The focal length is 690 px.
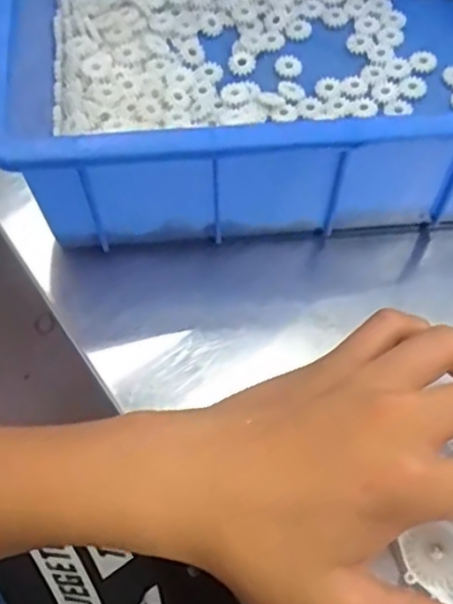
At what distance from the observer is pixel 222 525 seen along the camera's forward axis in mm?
240

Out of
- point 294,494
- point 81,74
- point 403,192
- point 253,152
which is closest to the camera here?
point 294,494

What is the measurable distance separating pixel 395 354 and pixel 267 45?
0.703 ft

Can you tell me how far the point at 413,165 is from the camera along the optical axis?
0.30 m

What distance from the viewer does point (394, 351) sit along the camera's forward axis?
0.921 ft

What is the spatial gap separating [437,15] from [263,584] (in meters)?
0.34

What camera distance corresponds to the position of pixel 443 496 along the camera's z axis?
9.31 inches

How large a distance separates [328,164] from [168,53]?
149 mm

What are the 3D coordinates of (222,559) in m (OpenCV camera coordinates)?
(-0.001, 0.091, 0.242)

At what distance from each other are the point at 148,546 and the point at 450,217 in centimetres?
21.6

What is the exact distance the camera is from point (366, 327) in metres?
0.30

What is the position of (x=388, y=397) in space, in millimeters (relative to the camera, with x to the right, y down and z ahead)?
(61, 36, 259)

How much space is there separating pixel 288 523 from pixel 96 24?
0.29 m

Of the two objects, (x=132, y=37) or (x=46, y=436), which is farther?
(x=132, y=37)

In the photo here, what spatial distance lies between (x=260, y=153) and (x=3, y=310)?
957 millimetres

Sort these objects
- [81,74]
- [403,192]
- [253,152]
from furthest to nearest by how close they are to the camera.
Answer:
1. [81,74]
2. [403,192]
3. [253,152]

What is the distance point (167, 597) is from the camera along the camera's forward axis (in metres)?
0.41

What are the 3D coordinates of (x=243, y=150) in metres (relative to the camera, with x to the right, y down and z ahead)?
(0.007, -0.060, 0.277)

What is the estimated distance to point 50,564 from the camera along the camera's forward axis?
39.5cm

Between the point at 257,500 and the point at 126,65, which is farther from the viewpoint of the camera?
the point at 126,65

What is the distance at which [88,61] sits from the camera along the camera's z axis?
1.239ft

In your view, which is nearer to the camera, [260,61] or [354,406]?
[354,406]

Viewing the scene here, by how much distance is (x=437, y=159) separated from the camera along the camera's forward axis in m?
0.30
